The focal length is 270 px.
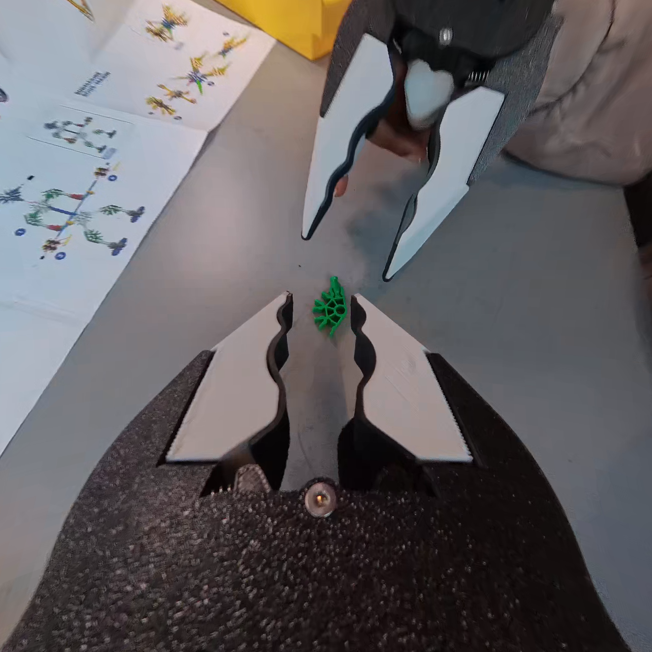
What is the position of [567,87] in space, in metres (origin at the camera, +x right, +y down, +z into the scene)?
(0.189, -0.187, 0.214)

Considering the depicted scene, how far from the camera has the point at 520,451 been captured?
0.065 meters

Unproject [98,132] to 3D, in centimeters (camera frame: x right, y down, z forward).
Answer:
(-19.9, -16.9, 23.9)

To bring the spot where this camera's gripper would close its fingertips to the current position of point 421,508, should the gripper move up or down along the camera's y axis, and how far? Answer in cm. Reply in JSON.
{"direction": "down", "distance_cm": 4.8}

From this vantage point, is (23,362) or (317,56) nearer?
(23,362)

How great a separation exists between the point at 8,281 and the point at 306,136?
257 mm

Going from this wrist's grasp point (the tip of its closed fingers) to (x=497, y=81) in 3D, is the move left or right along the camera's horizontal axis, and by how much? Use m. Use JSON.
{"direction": "right", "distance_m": 0.081}

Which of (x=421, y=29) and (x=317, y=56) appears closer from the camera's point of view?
(x=421, y=29)

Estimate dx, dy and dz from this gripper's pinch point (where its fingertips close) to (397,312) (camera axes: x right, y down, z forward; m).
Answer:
(0.052, 0.005, 0.047)

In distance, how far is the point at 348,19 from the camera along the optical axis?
0.135 metres

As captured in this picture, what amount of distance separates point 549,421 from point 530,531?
168 mm

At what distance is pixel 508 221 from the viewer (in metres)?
0.240

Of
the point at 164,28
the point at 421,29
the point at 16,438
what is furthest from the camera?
the point at 164,28

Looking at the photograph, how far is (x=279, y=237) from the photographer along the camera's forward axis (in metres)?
0.215

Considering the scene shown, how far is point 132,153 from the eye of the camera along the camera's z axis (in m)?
0.234

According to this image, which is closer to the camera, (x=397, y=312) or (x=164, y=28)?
(x=397, y=312)

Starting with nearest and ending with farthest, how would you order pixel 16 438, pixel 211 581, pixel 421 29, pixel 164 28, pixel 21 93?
1. pixel 211 581
2. pixel 421 29
3. pixel 16 438
4. pixel 21 93
5. pixel 164 28

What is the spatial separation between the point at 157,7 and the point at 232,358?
43.6cm

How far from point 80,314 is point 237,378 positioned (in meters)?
0.166

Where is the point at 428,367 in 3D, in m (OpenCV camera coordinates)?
(0.034, 0.013, 0.089)

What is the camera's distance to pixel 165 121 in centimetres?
24.8

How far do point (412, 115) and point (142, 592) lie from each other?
0.218 m

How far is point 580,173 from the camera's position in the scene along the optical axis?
258mm

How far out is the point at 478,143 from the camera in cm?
13.8

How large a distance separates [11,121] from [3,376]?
0.228 metres

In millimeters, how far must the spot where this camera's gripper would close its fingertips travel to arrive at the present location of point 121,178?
210

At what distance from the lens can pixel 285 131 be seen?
26.0 cm
